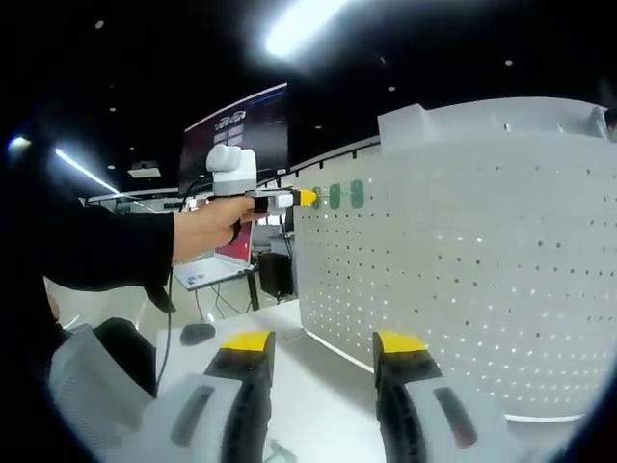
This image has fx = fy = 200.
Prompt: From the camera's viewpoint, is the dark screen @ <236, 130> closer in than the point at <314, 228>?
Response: no

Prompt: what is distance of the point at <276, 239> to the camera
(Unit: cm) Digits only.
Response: 291.3

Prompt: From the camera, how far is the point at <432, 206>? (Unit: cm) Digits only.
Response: 21.7

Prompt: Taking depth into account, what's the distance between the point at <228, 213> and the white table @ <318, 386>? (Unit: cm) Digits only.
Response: 31.6

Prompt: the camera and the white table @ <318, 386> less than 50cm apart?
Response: yes

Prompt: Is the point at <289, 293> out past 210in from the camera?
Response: no

